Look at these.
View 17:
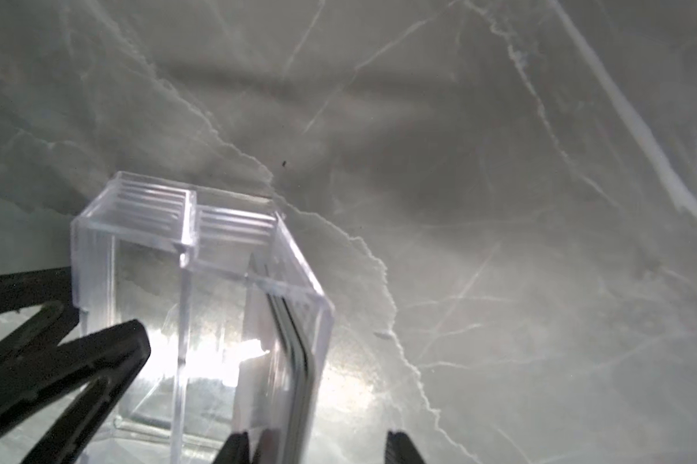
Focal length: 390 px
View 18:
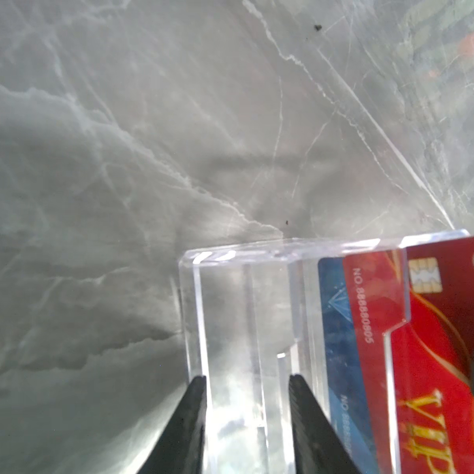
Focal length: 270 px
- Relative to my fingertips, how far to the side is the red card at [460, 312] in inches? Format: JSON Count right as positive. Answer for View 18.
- {"right_in": 2.6}
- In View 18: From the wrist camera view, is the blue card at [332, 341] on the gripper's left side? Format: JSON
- {"value": false}
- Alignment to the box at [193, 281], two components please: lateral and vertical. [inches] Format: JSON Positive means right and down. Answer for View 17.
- {"right_in": -1.7, "down_in": -0.3}
